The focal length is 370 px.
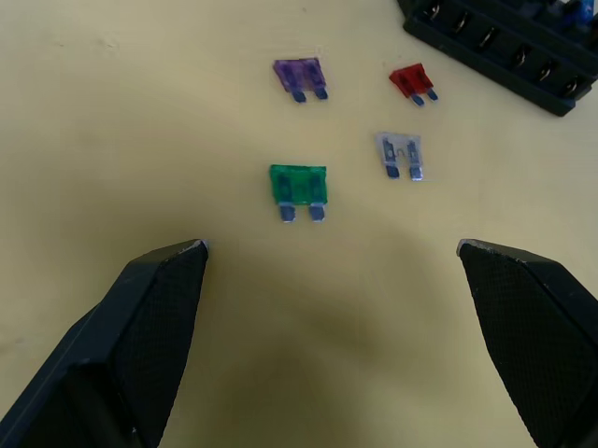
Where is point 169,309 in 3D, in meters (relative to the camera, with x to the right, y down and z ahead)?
(-0.026, 0.018, 0.074)

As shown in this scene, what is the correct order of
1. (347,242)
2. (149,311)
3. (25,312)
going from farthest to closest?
(347,242), (25,312), (149,311)

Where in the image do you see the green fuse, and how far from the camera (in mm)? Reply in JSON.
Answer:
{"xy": [299, 187], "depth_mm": 120}

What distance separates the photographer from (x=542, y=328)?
0.223 feet

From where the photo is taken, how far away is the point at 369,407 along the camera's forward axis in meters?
0.097

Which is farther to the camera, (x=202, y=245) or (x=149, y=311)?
(x=202, y=245)

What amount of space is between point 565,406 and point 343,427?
5.1 cm

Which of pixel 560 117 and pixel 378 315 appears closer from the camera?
pixel 378 315

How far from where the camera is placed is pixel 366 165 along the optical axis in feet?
0.449

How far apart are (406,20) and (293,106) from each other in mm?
88

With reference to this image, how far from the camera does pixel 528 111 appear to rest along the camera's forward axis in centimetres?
18.7

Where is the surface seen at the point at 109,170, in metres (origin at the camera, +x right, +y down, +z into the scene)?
(-0.055, -0.014, 0.108)

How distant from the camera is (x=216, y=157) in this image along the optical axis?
12.1cm

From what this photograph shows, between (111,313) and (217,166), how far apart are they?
6.6 cm

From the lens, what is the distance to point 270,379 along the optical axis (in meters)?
0.093

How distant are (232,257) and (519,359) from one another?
7.4cm

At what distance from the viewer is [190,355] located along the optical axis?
8.9 centimetres

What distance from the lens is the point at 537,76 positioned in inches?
7.26
